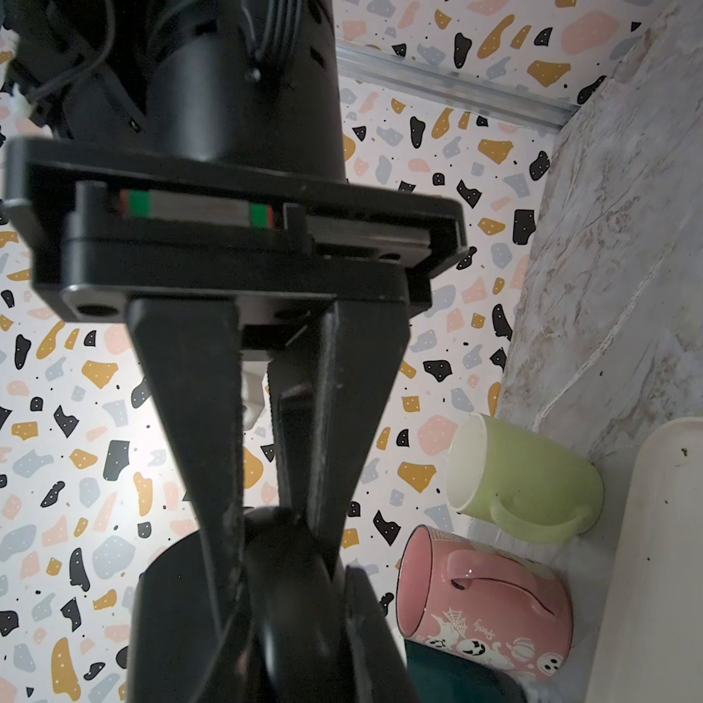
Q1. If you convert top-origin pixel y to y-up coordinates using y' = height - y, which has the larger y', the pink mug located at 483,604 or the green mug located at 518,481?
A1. the green mug

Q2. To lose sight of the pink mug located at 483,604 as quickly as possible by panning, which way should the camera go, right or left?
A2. left

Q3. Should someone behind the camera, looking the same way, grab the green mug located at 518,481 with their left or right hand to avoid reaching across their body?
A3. right

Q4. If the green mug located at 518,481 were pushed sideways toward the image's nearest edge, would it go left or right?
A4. right

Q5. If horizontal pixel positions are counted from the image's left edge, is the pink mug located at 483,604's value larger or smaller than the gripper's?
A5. larger

